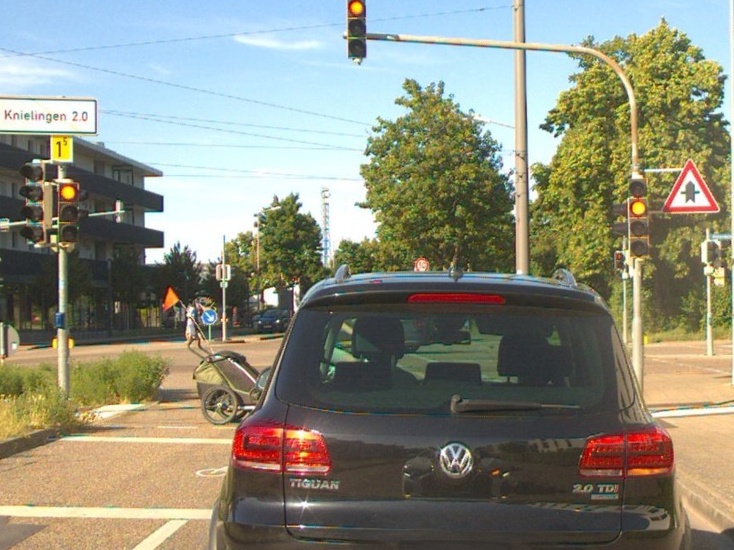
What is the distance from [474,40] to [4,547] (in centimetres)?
1242

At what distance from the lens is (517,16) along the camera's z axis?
169ft

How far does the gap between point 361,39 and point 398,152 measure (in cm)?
4911

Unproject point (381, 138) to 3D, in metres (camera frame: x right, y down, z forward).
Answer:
(0.76, -6.51, 68.22)

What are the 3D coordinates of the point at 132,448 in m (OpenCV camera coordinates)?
(-2.55, 1.81, 15.06)

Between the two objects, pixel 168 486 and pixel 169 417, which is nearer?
pixel 168 486

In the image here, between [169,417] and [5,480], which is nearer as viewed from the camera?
[5,480]

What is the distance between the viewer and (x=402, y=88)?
6956 cm

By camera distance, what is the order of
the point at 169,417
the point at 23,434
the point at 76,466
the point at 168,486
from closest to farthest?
the point at 168,486
the point at 76,466
the point at 23,434
the point at 169,417

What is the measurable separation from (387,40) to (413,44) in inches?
15.6

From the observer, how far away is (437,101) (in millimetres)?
68943

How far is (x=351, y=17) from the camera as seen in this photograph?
19523 mm

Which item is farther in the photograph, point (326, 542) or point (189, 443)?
point (189, 443)

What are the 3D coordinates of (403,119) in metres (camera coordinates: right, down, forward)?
(1.91, -7.60, 69.59)

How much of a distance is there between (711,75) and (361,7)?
105 ft

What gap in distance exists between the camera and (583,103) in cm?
5050

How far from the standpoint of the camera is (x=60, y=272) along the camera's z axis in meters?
75.8

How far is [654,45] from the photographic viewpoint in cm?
5085

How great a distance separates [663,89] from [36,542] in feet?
140

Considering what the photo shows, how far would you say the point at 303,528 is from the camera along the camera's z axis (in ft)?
15.5

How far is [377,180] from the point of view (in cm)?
7042

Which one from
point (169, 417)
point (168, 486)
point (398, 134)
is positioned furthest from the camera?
point (398, 134)

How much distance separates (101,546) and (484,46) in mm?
12282
